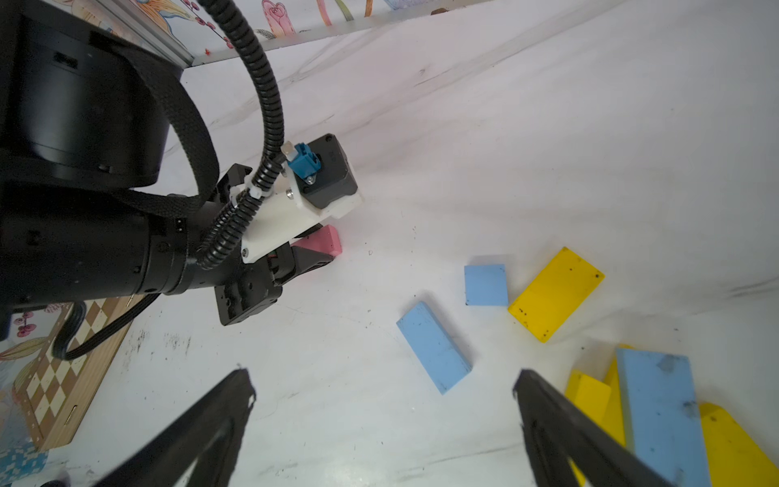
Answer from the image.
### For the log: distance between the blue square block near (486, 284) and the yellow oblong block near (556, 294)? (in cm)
4.6cm

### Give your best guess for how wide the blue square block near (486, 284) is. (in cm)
3.0cm

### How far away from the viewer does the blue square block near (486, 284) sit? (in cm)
21.3cm

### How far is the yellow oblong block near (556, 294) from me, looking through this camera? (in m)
0.193m

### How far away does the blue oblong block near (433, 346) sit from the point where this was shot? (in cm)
21.5cm

